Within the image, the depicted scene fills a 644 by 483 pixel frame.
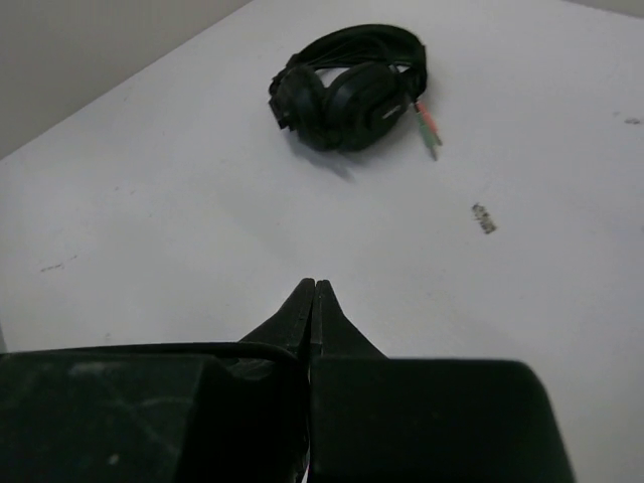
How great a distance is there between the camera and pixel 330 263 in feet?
1.093

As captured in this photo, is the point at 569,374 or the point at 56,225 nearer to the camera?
the point at 569,374

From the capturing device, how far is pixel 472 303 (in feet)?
0.941

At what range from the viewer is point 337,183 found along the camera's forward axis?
38.0 centimetres

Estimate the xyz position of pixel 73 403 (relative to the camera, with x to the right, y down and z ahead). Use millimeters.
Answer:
(-20, 13, 31)

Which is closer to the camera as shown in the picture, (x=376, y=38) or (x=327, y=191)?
(x=327, y=191)

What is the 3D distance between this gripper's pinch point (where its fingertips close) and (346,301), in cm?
16.5

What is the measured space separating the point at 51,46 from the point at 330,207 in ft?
1.484

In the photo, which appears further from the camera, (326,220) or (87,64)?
(87,64)

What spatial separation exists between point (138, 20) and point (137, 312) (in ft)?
1.451

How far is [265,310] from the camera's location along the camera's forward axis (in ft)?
1.056

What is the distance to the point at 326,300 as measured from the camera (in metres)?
0.119

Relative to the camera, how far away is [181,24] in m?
0.597

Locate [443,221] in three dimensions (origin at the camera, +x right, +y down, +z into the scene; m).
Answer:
(0.094, -0.014, 0.331)

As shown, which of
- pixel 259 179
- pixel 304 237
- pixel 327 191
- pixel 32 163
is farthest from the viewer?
pixel 32 163

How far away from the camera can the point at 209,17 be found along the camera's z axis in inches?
24.29

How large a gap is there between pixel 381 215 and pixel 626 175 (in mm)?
199

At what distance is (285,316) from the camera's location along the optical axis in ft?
0.340

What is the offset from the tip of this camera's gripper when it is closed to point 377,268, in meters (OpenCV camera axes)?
(0.044, 0.005, 0.171)

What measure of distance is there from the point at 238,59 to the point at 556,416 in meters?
0.541

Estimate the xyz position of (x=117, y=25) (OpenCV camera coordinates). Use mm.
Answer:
(-298, -297, 544)

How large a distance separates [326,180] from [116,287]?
22.4cm

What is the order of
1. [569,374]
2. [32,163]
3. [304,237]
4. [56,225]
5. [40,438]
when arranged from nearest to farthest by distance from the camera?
[40,438] → [569,374] → [304,237] → [56,225] → [32,163]

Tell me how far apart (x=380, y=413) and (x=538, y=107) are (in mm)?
422

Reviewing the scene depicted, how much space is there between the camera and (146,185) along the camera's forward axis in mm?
442

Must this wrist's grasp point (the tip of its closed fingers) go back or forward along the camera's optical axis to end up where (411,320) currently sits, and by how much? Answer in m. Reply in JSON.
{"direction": "forward", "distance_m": 0.141}

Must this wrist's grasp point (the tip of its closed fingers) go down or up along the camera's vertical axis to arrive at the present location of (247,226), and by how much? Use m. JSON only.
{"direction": "up", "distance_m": 0.030}
